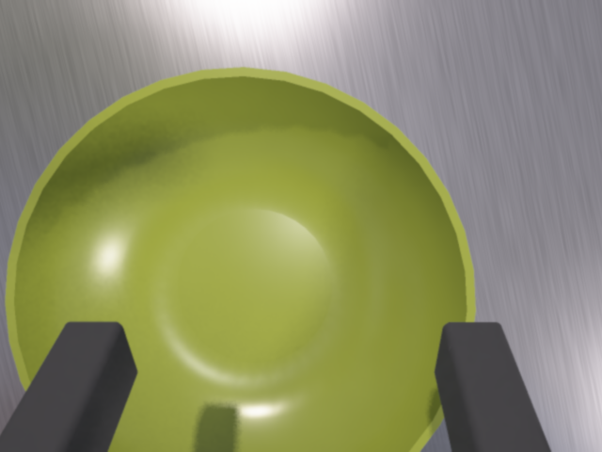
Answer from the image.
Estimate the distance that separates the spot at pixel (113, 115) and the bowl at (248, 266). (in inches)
3 in
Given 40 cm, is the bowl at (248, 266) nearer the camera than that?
Yes
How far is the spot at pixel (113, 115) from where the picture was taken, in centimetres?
17 cm
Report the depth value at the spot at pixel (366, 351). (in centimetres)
20 cm
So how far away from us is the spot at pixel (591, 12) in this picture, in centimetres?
20 cm
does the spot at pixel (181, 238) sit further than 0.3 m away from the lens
No
